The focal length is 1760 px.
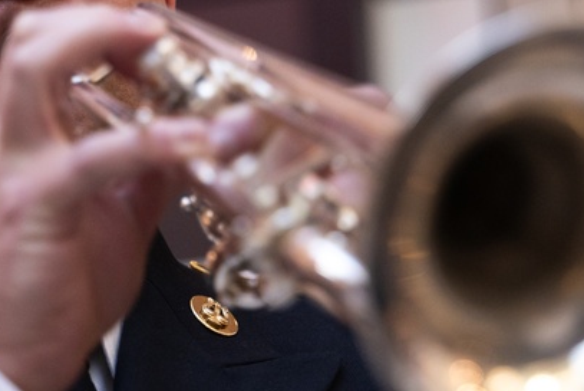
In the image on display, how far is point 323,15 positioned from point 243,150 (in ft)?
9.05

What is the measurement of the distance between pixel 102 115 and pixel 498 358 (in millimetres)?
573

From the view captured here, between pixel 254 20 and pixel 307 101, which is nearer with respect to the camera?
pixel 307 101

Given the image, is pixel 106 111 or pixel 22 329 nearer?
pixel 22 329

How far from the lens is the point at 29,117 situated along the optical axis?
5.15ft

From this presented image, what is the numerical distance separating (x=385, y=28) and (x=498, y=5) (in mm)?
300

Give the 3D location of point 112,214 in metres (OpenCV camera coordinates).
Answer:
(-0.17, 0.02, 1.70)

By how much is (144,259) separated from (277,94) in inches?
9.2

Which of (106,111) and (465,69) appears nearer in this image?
(465,69)

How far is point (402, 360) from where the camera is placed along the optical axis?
137 centimetres

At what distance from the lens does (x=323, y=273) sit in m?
1.49

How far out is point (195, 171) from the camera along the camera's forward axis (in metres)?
1.62

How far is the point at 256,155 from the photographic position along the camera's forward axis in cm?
160

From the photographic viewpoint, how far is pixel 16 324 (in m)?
1.57

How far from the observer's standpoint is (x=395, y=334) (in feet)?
4.50

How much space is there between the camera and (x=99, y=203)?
5.60 ft

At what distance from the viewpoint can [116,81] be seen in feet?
6.55

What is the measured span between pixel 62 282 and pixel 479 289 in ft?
1.22

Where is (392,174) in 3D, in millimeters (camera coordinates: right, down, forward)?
(77, -16, 1369)

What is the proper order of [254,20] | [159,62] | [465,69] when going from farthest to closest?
[254,20], [159,62], [465,69]

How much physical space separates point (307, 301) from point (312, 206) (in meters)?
0.72

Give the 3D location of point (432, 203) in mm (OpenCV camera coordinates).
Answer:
(113, 6, 1440)

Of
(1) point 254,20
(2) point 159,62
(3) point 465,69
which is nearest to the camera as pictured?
(3) point 465,69
